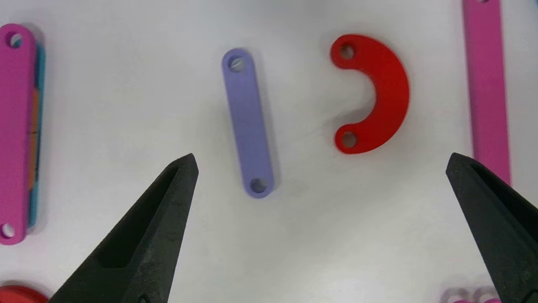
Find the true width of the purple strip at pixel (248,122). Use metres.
0.019 metres
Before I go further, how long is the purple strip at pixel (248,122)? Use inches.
That's around 3.5 inches.
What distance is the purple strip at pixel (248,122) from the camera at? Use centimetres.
It's about 19.1 centimetres away.
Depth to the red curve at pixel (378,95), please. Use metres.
0.188 metres.
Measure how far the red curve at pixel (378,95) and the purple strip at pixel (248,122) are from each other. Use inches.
Somewhere around 3.1 inches.
